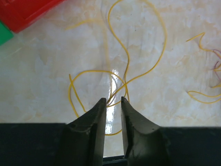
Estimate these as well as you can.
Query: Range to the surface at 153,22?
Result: Estimated at 221mm.
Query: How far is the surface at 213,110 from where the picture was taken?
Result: The surface at 213,110 sits about 304mm away.
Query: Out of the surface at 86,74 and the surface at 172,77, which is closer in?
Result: The surface at 86,74 is closest.
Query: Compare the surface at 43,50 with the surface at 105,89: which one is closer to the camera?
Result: The surface at 43,50 is closer to the camera.
